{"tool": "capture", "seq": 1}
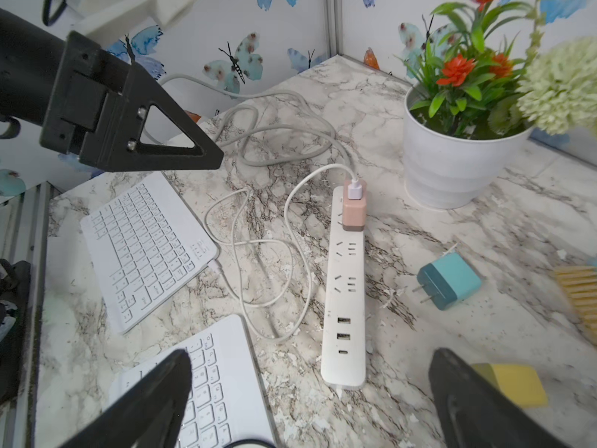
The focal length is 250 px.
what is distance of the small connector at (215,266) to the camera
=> approximately 33.6 cm
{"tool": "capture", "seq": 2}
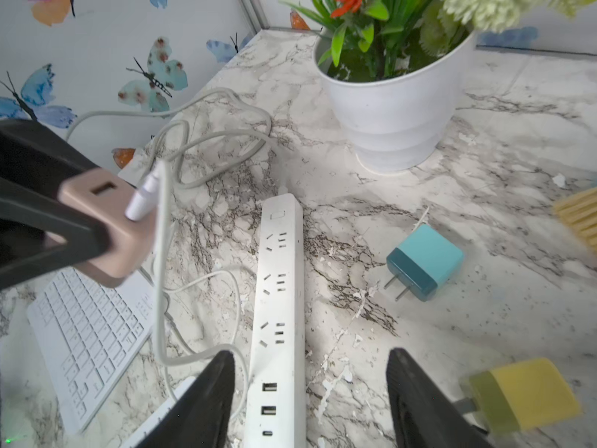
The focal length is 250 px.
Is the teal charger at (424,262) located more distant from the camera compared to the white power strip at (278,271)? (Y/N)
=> N
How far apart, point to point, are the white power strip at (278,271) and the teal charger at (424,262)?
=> approximately 12.7 cm
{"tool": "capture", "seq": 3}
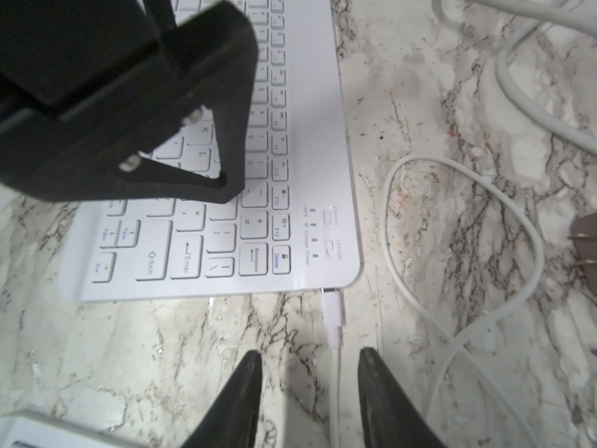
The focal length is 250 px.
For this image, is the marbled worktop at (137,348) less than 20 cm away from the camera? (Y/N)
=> Y
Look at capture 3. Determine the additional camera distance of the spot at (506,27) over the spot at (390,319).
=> approximately 6.9 cm
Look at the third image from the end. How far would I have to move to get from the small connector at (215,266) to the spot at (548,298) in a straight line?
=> approximately 37.5 cm
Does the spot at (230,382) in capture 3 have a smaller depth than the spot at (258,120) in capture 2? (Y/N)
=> Y
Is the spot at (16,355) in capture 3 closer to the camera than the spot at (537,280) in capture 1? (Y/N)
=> Y
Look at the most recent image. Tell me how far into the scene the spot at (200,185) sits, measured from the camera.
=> approximately 10.8 cm
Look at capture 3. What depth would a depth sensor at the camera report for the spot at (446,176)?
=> approximately 15.5 cm
